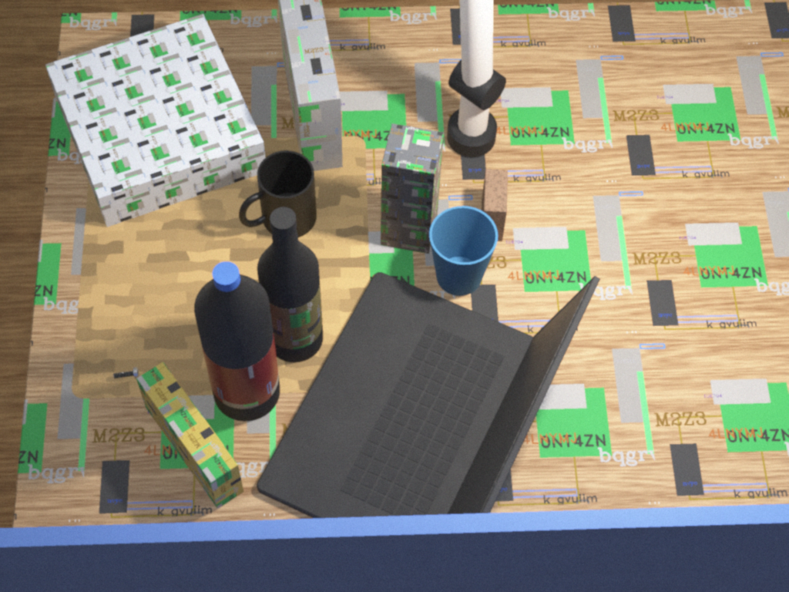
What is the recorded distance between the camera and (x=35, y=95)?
3117mm

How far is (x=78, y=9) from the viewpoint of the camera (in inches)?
127.35

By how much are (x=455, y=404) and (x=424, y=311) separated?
5.62 inches

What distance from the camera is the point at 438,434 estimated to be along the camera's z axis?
5.994ft

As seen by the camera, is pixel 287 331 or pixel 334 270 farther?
pixel 334 270

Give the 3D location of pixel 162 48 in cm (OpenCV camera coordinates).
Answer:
(-33.4, -35.6, 204.2)

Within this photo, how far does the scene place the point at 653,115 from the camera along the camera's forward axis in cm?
209.1

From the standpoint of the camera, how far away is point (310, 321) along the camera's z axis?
1.807 meters

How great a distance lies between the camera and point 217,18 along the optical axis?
2.167 m

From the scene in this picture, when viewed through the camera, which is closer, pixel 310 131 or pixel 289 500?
pixel 289 500

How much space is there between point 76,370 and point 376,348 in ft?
1.301

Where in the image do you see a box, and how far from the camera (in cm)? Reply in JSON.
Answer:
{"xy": [190, 435], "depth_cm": 173.6}

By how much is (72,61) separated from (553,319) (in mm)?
786

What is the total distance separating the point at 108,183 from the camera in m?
1.929

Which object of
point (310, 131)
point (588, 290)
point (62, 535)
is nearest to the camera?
point (62, 535)

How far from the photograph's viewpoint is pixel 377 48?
2143 millimetres

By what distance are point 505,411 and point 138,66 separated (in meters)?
0.733

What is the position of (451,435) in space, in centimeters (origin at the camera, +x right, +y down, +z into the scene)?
(7.3, 18.0, 182.7)
